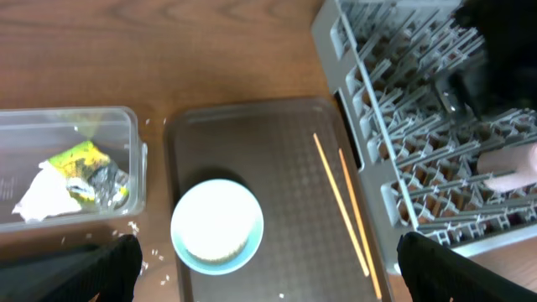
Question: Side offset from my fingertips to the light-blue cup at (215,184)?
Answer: left by 75 millimetres

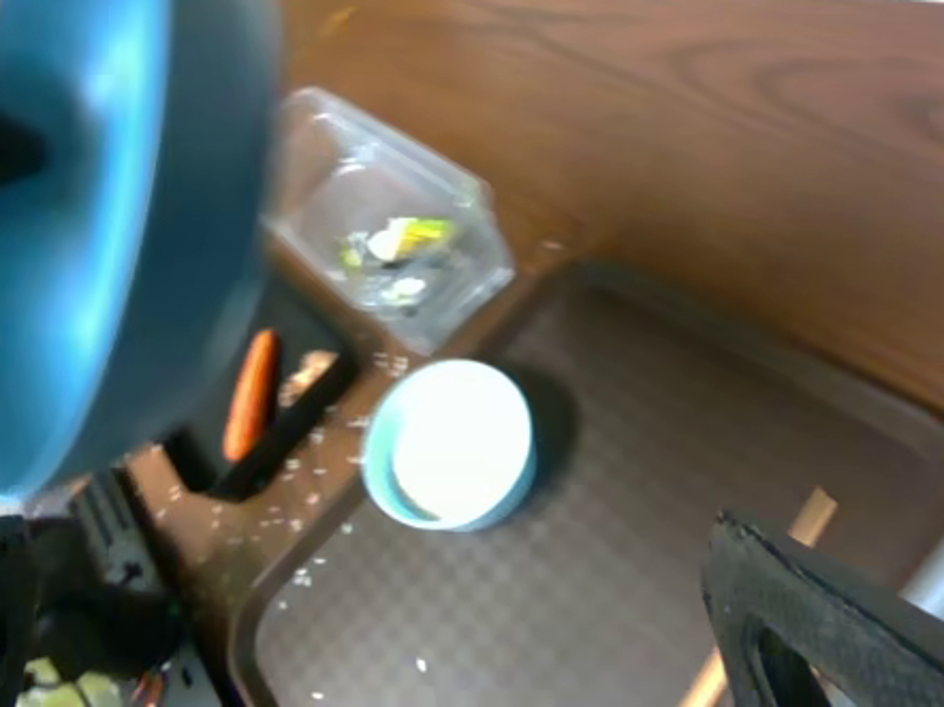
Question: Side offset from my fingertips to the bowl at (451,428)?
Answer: right by 53 millimetres

